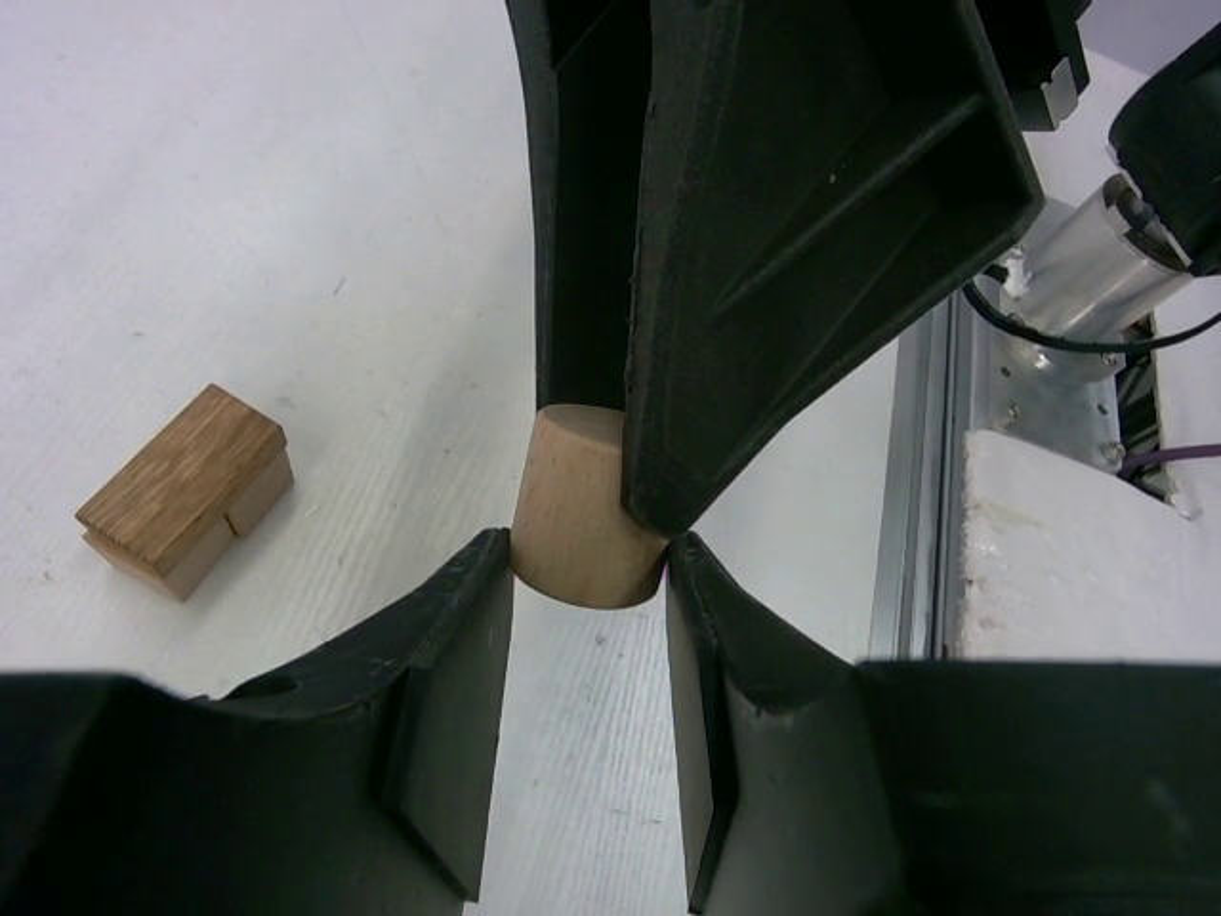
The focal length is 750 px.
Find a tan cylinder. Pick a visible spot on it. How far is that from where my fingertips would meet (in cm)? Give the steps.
Where the fingertips would meet: pixel (581, 586), depth ~ 14.8 cm
Tan cylinder: pixel (579, 548), depth ~ 13.7 cm
Ahead = object depth - fingertip depth = 13.7 - 14.8 = -1.1 cm
Right of the fingertips ~ 0.0 cm
Down from the fingertips ~ -0.9 cm
Distance = sqrt(ahead**2 + right**2 + down**2) = sqrt((-1.1)**2 + 0.0**2 + (-0.9)**2) = 1.4 cm
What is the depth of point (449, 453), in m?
0.327
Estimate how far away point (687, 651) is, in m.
0.102
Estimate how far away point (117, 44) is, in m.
0.367
